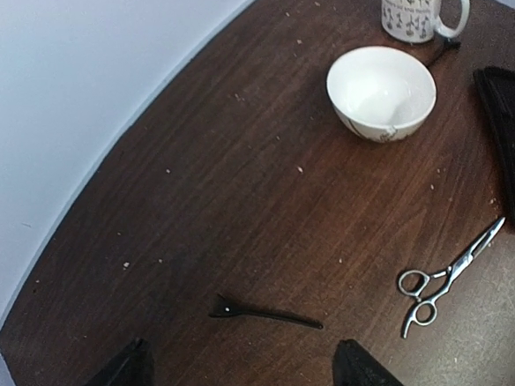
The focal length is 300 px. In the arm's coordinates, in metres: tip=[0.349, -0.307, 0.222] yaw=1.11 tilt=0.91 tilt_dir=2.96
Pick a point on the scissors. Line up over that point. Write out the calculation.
Scissors: pixel (478, 245)
Spot straight below the gripper: (311, 339)
Offset right in the picture ~ 0.186 m
Offset up in the picture ~ 0.072 m
Picture right, in the arm's axes = (cos(yaw), sin(yaw)) = (cos(1.11), sin(1.11)) = (0.445, 0.896)
Picture up, in the arm's axes = (-sin(yaw), cos(yaw)) = (-0.896, 0.445)
Move = offset right * picture right + offset up * picture up = 0.186 * (0.445, 0.896) + 0.072 * (-0.896, 0.445) = (0.018, 0.199) m
Goal = tip + move = (0.349, -0.307) + (0.018, 0.199) = (0.367, -0.108) m
Length of the move = sqrt(0.018**2 + 0.199**2) = 0.200 m
Lined up before moving (within 0.02 m)? 0.200 >= 0.02, so no
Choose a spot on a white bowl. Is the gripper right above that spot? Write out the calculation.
White bowl: pixel (380, 89)
Spot straight below the gripper: (311, 339)
Offset right in the picture ~ 0.112 m
Offset up in the picture ~ 0.260 m
Picture right, in the arm's axes = (cos(yaw), sin(yaw)) = (cos(1.11), sin(1.11)) = (0.445, 0.896)
Picture up, in the arm's axes = (-sin(yaw), cos(yaw)) = (-0.896, 0.445)
Move = offset right * picture right + offset up * picture up = 0.112 * (0.445, 0.896) + 0.260 * (-0.896, 0.445) = (-0.183, 0.216) m
Goal = tip + move = (0.349, -0.307) + (-0.183, 0.216) = (0.166, -0.091) m
Length of the move = sqrt((-0.183)**2 + 0.216**2) = 0.283 m
Lined up (within 0.02 m)? 0.283 >= 0.02, so no
